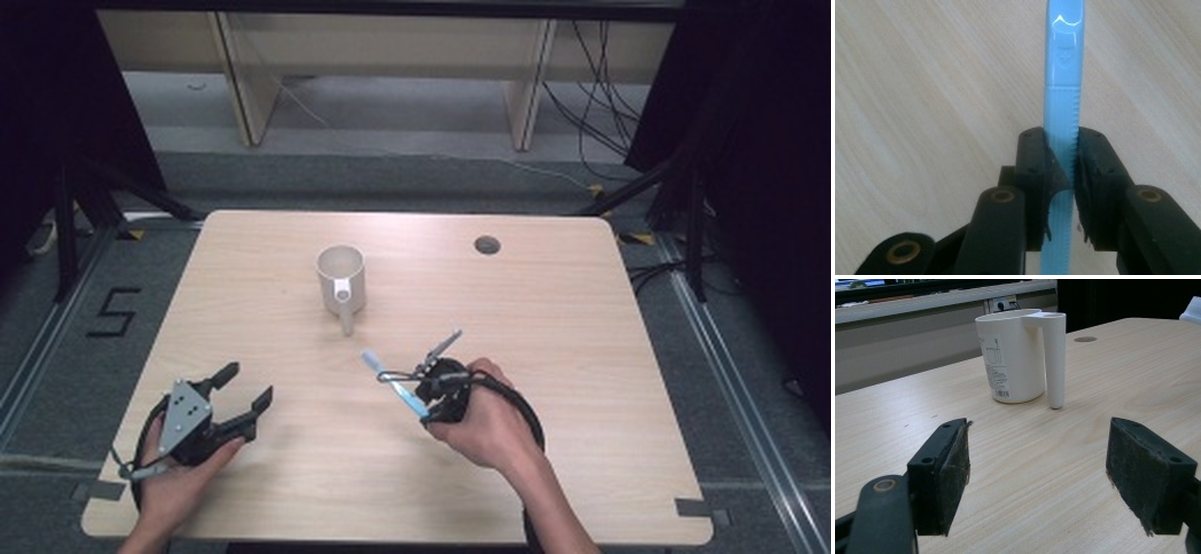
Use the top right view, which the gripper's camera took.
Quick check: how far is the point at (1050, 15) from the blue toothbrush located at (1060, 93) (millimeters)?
20 mm
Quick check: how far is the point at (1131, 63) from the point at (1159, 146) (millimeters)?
49 mm
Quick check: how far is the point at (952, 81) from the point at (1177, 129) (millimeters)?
127 mm
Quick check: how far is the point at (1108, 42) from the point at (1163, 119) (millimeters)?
53 mm
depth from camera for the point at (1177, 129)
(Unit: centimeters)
15.1 cm
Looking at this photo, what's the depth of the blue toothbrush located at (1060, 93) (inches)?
3.0 in
